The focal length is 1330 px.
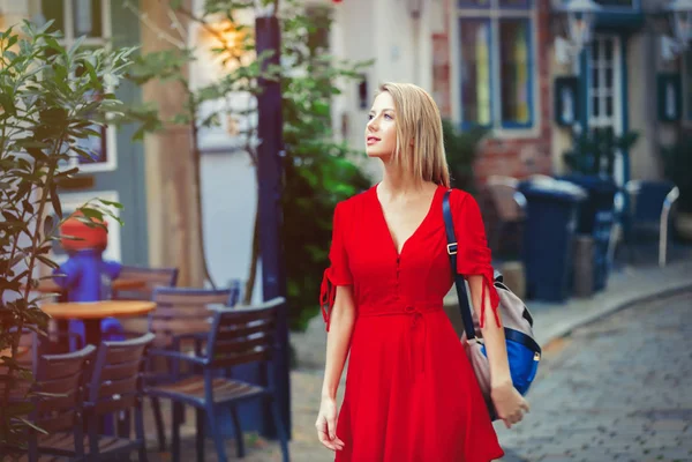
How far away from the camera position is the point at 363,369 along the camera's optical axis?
12.9 ft

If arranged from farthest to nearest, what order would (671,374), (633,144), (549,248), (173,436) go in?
(633,144) > (549,248) > (671,374) > (173,436)

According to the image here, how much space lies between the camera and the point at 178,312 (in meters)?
7.72

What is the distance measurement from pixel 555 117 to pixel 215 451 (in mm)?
11853

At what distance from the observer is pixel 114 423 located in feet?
23.7

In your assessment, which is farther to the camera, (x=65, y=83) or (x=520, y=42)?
(x=520, y=42)

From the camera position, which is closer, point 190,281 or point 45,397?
point 45,397

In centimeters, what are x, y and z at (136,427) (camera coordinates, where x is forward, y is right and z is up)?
(603, -95, -89)

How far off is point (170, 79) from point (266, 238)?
3.87 feet

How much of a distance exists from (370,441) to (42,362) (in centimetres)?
178

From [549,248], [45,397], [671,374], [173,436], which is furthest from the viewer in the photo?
[549,248]

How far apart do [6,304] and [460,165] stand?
1227 cm

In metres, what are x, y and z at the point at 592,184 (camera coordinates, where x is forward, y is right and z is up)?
(15.50, 2.86, 0.54)

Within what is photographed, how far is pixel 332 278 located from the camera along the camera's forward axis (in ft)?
13.2

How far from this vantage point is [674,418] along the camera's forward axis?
7.99m

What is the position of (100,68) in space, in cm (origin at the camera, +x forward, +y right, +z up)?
(459, -84, 56)

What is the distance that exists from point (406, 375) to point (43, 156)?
151cm

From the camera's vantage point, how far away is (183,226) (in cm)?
1076

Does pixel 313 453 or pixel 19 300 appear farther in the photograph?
pixel 313 453

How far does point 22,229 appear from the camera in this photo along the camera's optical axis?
4.43m

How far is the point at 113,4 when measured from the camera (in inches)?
410

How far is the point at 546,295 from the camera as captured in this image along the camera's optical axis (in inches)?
535

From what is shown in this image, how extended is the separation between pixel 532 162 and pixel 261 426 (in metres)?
11.0
